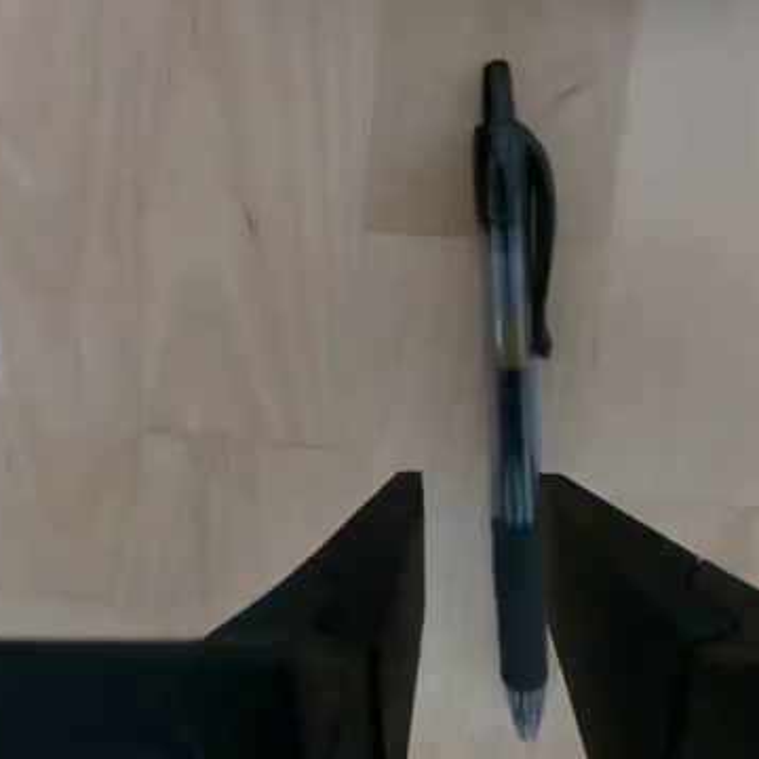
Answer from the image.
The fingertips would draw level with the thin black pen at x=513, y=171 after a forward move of 4 cm.
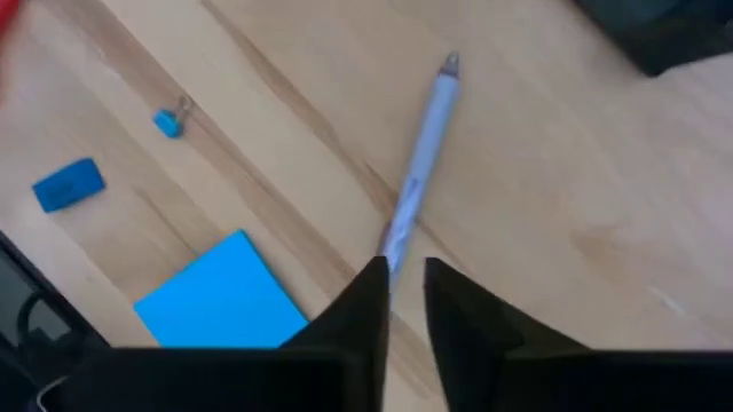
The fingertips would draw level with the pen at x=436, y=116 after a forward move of 9 cm.
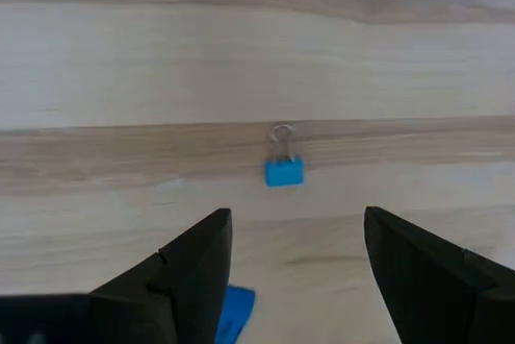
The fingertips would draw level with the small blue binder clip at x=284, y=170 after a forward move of 3 cm.
